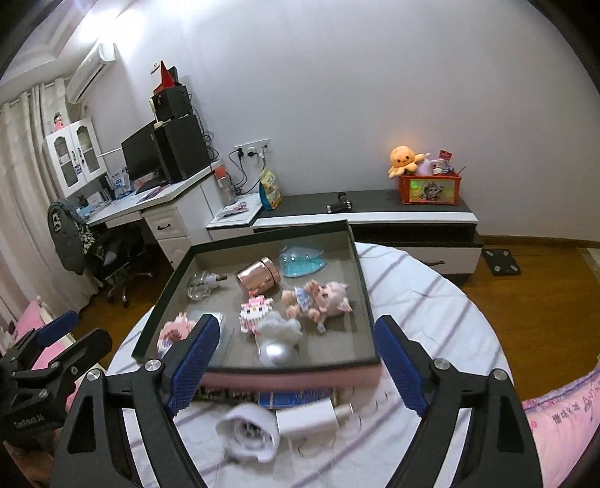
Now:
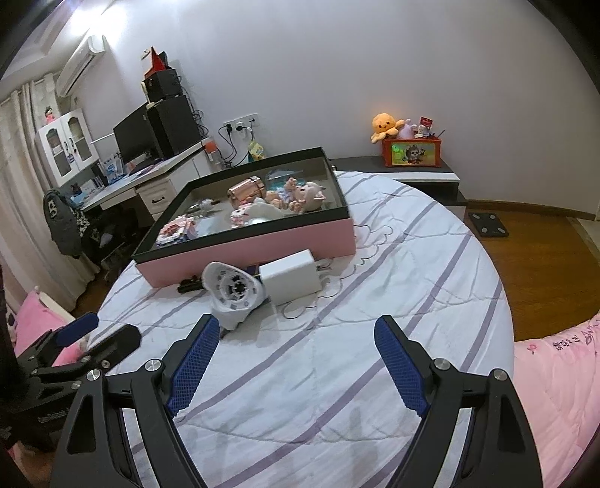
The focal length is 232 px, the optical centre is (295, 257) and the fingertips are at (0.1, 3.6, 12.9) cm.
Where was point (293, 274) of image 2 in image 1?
[312, 428]
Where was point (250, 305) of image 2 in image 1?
[267, 457]
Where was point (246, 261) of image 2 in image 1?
[260, 388]
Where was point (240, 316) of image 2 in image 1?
[255, 457]
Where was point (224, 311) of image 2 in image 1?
[239, 452]
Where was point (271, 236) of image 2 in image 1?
[289, 377]
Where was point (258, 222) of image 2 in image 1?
[274, 356]
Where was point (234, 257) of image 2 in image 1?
[246, 384]
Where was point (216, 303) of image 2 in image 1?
[230, 442]
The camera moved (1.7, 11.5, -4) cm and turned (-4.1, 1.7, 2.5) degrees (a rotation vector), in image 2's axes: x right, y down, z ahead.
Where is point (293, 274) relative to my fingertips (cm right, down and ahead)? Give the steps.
In image 1: (312, 428)
Lens distortion: too large to triangulate
Estimated depth ≈ 20.6 cm
Right of the camera = (x − centre x) × depth / focal length = (293 − 295) × 20.6 / 232 = -0.2 cm
Down from the camera = (y − centre y) × depth / focal length = (274 − 257) × 20.6 / 232 = 1.5 cm
From the fingertips = (right, down, depth) − fingertips = (-0.2, 1.5, 20.6) − (0.1, 3.6, 12.9) = (-0.3, -2.1, 7.7) cm
Between the fingers? no
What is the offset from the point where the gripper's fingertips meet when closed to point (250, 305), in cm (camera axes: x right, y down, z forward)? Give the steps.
In image 1: (267, 457)
Lens distortion: too large to triangulate
Estimated depth ≈ 19.8 cm
Right of the camera = (x − centre x) × depth / focal length = (250 − 295) × 19.8 / 232 = -3.8 cm
Down from the camera = (y − centre y) × depth / focal length = (305 − 257) × 19.8 / 232 = 4.1 cm
From the fingertips = (right, down, depth) − fingertips = (-3.8, 4.1, 19.8) − (0.1, 3.6, 12.9) = (-3.9, 0.5, 6.9) cm
Between the fingers? no
